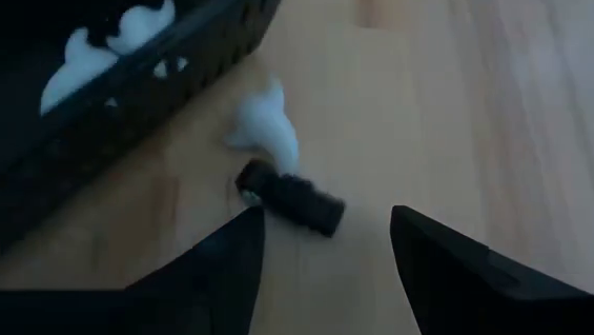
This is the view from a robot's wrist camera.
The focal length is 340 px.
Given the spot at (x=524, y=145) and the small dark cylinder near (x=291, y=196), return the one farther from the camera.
The spot at (x=524, y=145).
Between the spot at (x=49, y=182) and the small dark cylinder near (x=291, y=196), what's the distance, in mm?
68mm.
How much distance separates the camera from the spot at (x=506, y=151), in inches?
5.6in.
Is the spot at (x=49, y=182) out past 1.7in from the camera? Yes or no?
Yes.
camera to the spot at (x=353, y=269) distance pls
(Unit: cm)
11.6cm.
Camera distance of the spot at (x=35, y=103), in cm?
11.4cm.
